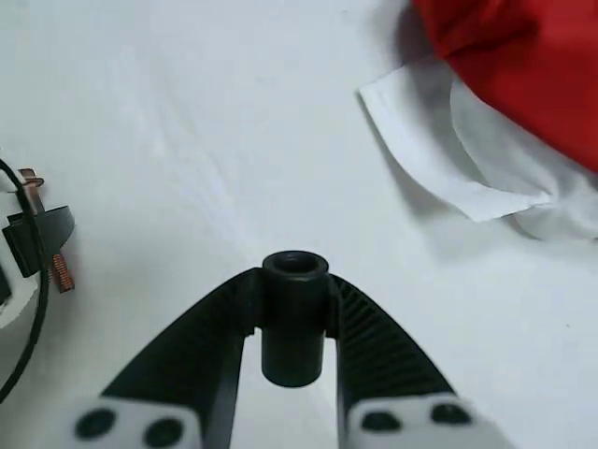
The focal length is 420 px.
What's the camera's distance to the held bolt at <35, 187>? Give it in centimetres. 24.8
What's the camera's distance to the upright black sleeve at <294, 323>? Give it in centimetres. 12.6
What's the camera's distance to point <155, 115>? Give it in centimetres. 25.9
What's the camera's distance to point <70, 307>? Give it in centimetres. 25.3
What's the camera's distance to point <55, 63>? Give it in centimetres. 25.8
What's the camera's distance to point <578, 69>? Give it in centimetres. 19.7
